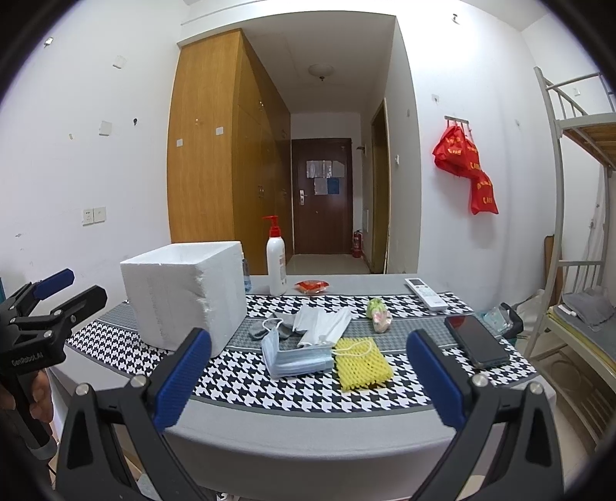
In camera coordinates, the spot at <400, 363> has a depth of 32.1 centimetres.
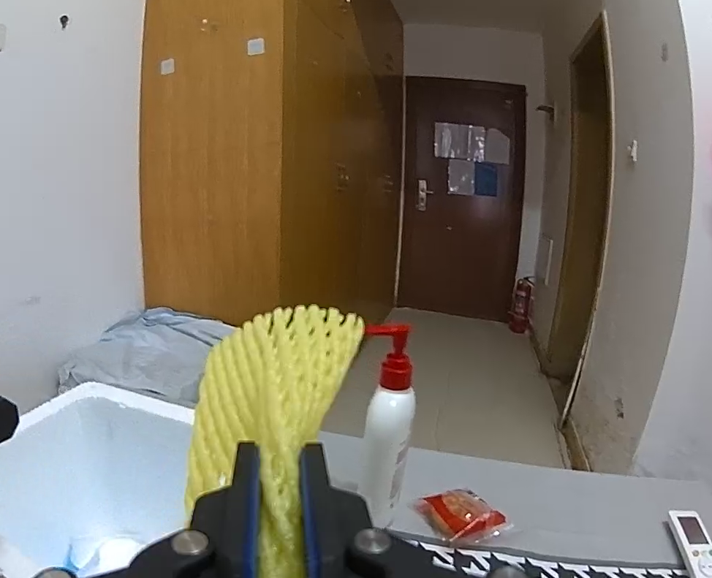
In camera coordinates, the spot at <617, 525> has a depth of 38.8 centimetres.
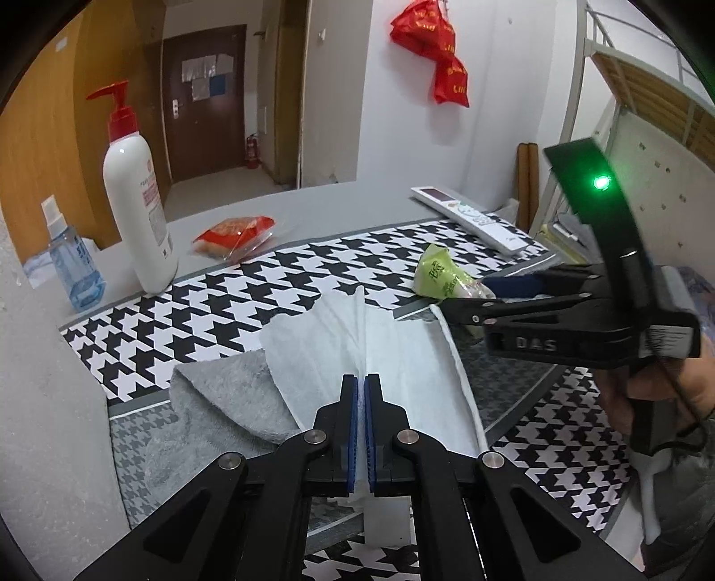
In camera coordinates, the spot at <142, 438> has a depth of 11.7 centimetres.
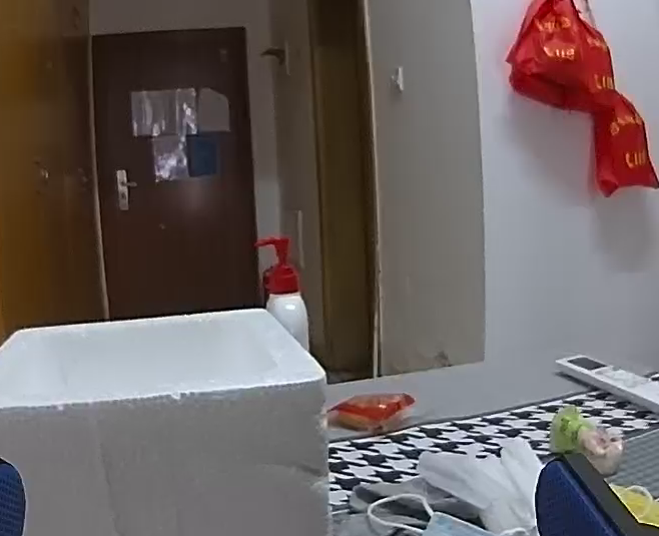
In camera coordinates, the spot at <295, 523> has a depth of 28.2 centimetres.
